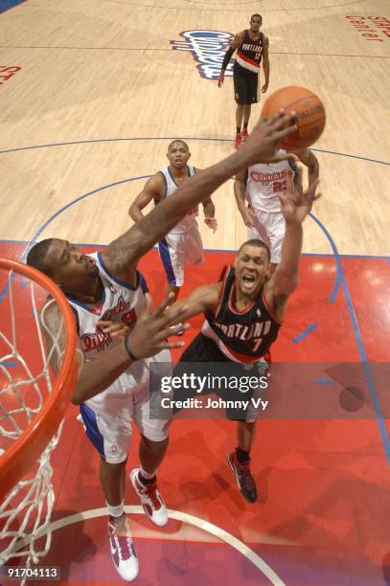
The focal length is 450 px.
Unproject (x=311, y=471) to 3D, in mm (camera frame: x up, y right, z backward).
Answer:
(-1240, 811, -3109)

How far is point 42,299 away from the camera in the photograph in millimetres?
4285

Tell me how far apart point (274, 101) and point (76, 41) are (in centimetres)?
1108

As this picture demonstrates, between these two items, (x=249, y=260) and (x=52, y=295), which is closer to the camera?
(x=52, y=295)

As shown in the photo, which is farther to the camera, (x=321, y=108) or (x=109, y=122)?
(x=109, y=122)

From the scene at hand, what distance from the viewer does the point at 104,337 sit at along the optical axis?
2273 millimetres

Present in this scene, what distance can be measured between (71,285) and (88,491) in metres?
1.61

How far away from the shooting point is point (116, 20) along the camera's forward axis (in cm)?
1352

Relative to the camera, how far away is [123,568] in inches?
102

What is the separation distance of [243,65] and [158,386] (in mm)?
5807

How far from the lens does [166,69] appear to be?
10320 mm

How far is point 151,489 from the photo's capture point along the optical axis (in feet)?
9.35

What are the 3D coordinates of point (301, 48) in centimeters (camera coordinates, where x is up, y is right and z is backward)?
(630, 274, -1153)

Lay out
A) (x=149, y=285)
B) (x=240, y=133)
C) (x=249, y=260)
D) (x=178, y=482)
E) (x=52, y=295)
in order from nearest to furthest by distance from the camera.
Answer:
1. (x=52, y=295)
2. (x=249, y=260)
3. (x=178, y=482)
4. (x=149, y=285)
5. (x=240, y=133)

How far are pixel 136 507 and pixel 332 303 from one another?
2.64 metres

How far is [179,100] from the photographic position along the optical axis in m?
8.94

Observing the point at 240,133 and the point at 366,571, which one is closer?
the point at 366,571

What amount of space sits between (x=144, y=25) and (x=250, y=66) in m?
8.21

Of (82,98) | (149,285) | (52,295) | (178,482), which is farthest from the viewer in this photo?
(82,98)

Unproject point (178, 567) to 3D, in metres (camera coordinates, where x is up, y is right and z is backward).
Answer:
(-1.63, -0.10, -2.66)

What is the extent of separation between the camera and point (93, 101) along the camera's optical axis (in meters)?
8.80

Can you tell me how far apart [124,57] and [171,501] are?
35.1 feet

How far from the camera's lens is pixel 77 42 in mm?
11773
